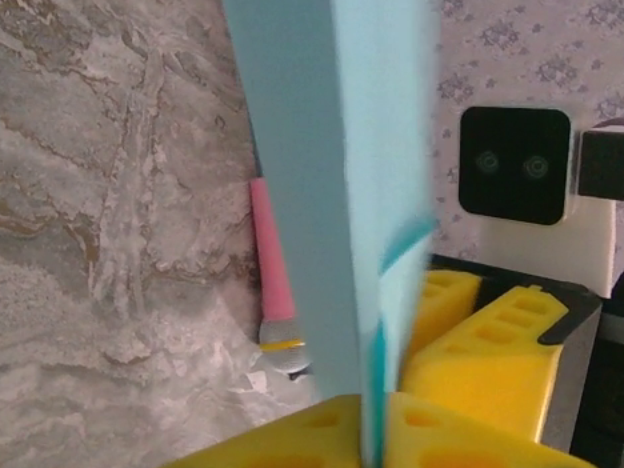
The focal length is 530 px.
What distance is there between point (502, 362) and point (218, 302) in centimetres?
34.6

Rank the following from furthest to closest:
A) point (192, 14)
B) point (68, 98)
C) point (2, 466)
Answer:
point (192, 14) → point (68, 98) → point (2, 466)

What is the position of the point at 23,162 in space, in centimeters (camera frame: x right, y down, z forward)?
(-15.4, -3.9, 29.4)

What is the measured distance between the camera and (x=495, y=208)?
0.615 feet

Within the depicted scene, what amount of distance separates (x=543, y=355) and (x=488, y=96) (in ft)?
1.970

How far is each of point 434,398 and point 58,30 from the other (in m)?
0.313

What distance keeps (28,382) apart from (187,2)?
31.0 centimetres

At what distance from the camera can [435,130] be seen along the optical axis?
685 millimetres

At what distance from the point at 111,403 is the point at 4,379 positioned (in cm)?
7.3

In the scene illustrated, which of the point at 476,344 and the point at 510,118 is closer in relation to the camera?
the point at 476,344

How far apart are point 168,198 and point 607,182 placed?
30.7 cm

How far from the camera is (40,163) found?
30.4cm

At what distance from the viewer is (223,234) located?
457 millimetres

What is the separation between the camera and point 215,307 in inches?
17.18

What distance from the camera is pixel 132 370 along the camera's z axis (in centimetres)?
35.3

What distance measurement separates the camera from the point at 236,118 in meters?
0.489

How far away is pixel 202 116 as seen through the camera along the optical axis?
1.451 ft

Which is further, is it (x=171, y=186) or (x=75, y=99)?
(x=171, y=186)

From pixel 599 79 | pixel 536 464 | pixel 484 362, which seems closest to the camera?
pixel 536 464

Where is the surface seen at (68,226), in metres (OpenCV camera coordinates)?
(-0.140, -0.005, 0.317)

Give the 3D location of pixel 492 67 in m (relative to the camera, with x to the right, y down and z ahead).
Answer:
(0.232, -0.214, 0.648)

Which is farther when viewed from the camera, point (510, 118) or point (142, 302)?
point (142, 302)

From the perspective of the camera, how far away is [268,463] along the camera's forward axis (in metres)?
0.071
